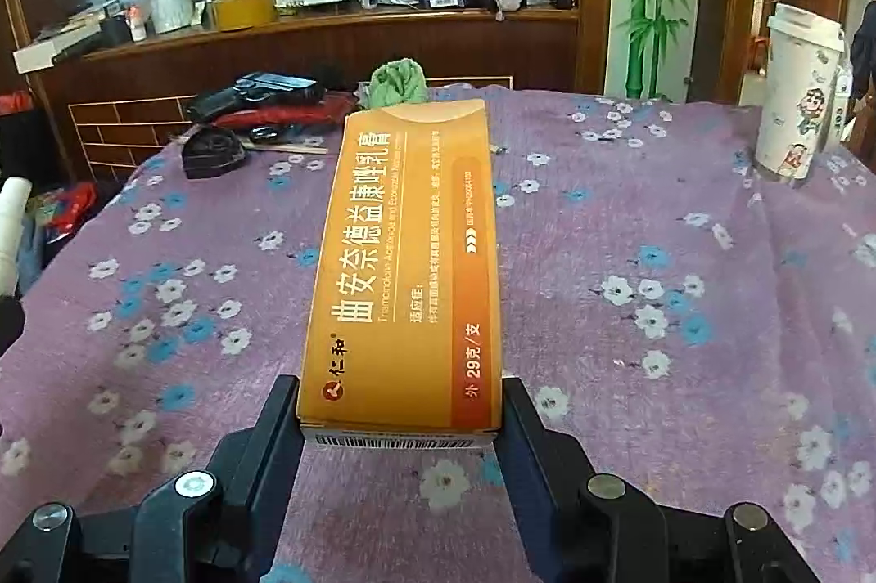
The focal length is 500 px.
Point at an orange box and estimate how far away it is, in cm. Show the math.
Pixel: (405, 267)
Edges: (318, 264), (497, 268)
Apparent span = sqrt((497 - 318)^2 + (268 - 264)^2) = 179 px
True span: about 4.5 cm
Depth = focal length * true span / apparent span = 500 * 4.5 / 179 = 12.6 cm
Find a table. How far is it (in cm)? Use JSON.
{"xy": [692, 218], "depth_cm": 37.2}
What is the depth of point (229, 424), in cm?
25.1
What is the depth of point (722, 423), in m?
0.22
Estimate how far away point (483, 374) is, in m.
0.11
